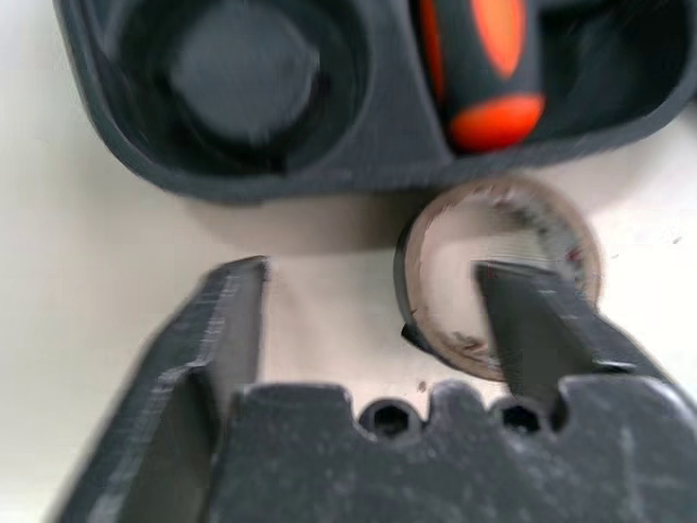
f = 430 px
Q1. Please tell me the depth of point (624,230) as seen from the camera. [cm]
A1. 12.2

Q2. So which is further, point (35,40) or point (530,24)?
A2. point (35,40)

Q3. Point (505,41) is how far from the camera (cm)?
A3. 9.6

